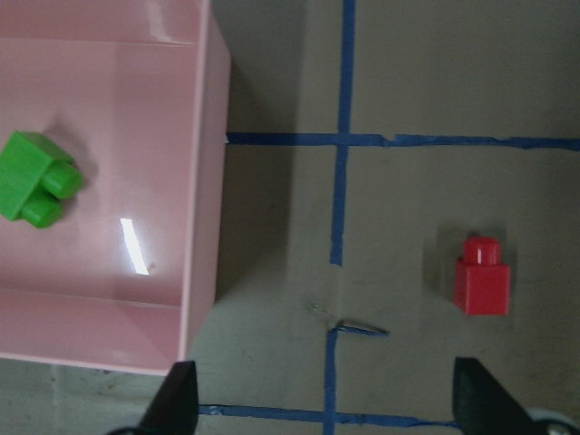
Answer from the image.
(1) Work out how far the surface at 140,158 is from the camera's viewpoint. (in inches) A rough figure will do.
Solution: 14in
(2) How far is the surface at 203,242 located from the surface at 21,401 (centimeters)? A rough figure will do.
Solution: 26cm
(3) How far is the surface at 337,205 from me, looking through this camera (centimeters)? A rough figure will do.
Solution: 35cm
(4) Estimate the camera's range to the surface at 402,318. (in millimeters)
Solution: 352mm
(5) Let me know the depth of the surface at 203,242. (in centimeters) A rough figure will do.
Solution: 29cm
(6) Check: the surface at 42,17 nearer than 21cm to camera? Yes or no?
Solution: no
